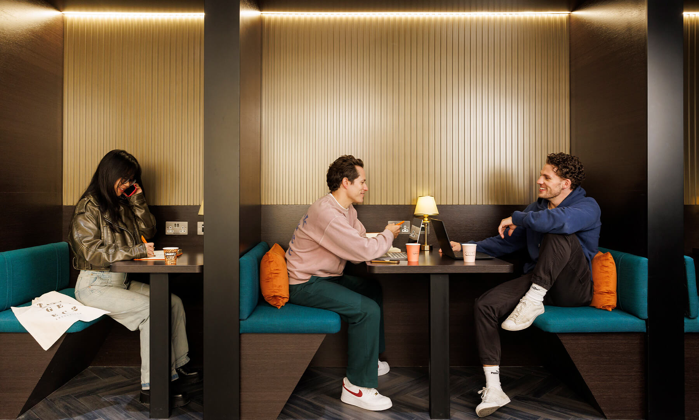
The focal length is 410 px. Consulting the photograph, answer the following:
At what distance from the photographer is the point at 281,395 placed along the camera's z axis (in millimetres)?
2420

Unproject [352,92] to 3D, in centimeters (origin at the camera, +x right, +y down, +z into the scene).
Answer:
(2, -98, 341)

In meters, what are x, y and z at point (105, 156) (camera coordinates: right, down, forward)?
(-1.65, -0.36, 2.78)

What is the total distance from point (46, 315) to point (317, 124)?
2.26 metres

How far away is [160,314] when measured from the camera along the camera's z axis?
242 centimetres

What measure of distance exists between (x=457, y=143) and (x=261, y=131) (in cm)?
162

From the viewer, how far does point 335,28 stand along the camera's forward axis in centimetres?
342

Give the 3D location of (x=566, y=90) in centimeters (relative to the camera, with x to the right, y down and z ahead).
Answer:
(179, -98, 339)

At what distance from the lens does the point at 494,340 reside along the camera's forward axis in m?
2.51

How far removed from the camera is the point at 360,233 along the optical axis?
3.00m

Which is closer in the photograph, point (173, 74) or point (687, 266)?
point (687, 266)

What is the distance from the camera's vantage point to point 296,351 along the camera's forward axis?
2.43 m

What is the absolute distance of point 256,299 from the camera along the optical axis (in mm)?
2635

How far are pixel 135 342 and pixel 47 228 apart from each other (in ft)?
3.68

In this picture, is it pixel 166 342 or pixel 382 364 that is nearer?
pixel 166 342

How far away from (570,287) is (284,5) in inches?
116

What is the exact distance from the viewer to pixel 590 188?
10.2 ft

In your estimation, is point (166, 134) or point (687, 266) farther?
point (166, 134)

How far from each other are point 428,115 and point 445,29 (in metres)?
0.73

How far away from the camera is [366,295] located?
3135 millimetres

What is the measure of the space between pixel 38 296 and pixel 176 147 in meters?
1.44
